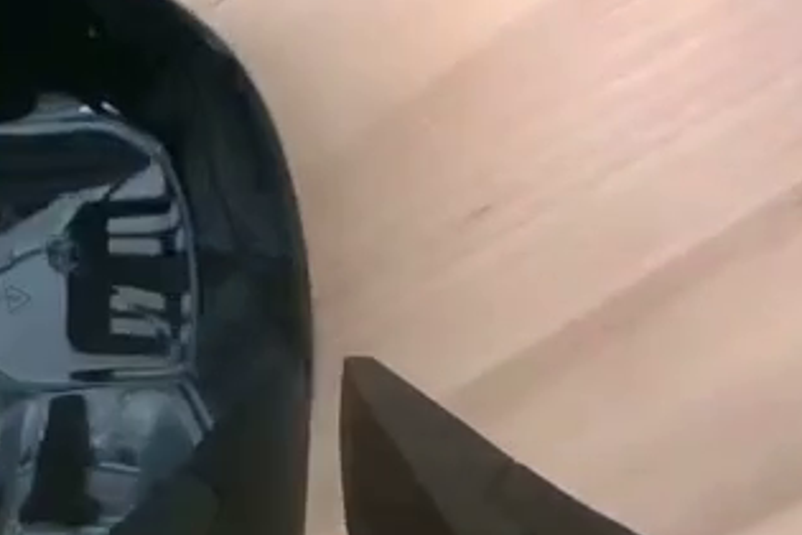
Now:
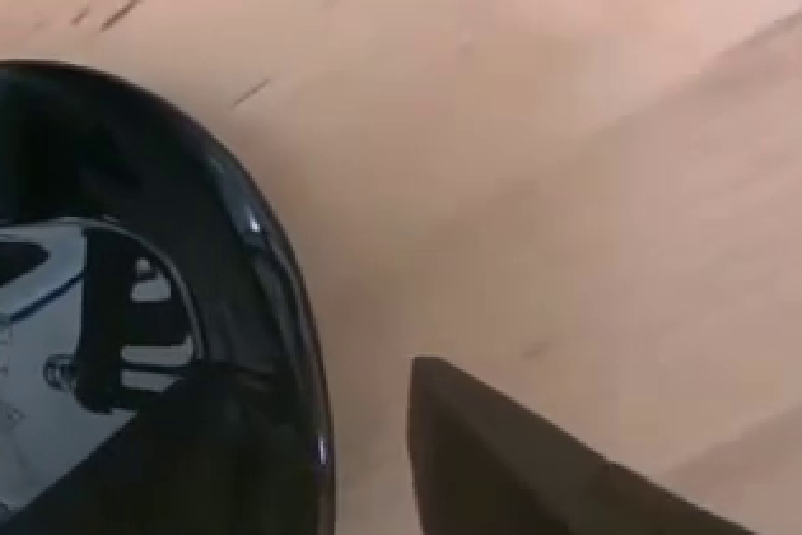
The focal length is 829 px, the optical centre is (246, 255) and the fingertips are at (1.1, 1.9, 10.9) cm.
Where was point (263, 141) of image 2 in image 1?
[242, 32]
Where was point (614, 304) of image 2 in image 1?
[541, 168]
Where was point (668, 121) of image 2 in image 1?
[579, 9]
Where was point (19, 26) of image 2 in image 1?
out of view
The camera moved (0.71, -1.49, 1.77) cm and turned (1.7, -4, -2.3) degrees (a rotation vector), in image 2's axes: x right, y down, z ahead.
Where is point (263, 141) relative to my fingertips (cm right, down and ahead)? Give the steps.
Match in image 1: (242, 32)
Lens distortion: small
With the camera's turn undone = (242, 32) rotated by (-1.7, 4, 2.3) degrees = (308, 59)
Shift in y = 59 - 141 = -82 px
Pixels from centre = 59 - 255 = -196 px
Depth = (focal length · move down - pixels from centre · move ahead) / shift = (829 · (-1.49) - (-196) · 1.77) / (-82) = (-1235.21 - (-346.92)) / (-82) = -888.29 / (-82) = 10.8 cm
Right of the camera = (x - centre x) · depth / focal length = (263 - 246) · 10.8 / 829 = 0.2 cm
Down from the camera = (y - centre y) · depth / focal length = (141 - 255) · 10.8 / 829 = -1.5 cm
From the fingertips = (right, down, depth) - fingertips = (0.2, -1.5, 10.8) - (1.1, 1.9, 10.9) = (-0.9, -3.4, -0.1) cm
Would the fingertips close on that exact spot? no
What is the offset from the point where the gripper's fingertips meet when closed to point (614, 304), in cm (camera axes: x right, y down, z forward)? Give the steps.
Match in image 1: (541, 168)
Lens distortion: small
With the camera's turn undone = (541, 168) rotated by (-1.7, 4, 2.3) degrees = (610, 204)
Shift in y = 204 - 304 = -100 px
Pixels from centre = 204 - 255 = -51 px
Depth = (focal length · move down - pixels from centre · move ahead) / shift = (829 · (-1.49) - (-51) · 1.77) / (-100) = (-1235.21 - (-90.27)) / (-100) = -1144.94 / (-100) = 11.4 cm
Right of the camera = (x - centre x) · depth / focal length = (614 - 246) · 11.4 / 829 = 5.1 cm
Down from the camera = (y - centre y) · depth / focal length = (304 - 255) · 11.4 / 829 = 0.7 cm
From the fingertips = (right, down, depth) - fingertips = (5.1, 0.7, 11.4) - (1.1, 1.9, 10.9) = (4.0, -1.2, 0.5) cm
Would the fingertips close on that exact spot? maybe
